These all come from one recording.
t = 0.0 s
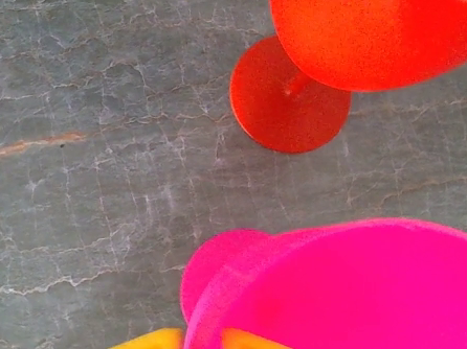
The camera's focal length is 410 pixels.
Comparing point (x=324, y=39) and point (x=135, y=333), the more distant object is point (x=135, y=333).
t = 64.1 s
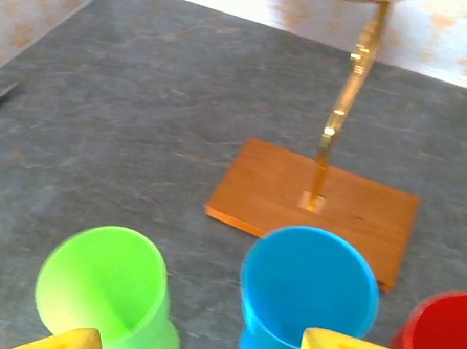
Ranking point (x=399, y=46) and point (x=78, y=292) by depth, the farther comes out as point (x=399, y=46).
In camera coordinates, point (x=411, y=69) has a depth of 25.5 in.
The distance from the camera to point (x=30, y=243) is 17.9 in.
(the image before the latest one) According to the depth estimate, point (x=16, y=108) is 9.3 in from the camera.
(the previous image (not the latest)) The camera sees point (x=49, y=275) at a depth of 8.9 in.
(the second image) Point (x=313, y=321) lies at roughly 13.0 in from the camera.
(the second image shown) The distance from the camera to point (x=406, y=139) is 22.1 in.
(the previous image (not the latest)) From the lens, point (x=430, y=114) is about 10.5 in away.
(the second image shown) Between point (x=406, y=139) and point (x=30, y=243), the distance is 19.3 in.
